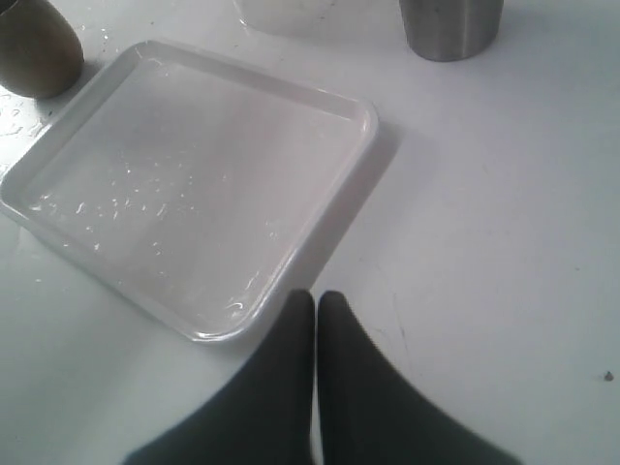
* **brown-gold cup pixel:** column 34, row 44
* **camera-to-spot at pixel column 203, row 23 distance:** 42 centimeters.
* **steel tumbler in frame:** Yes.
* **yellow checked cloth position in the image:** Not visible.
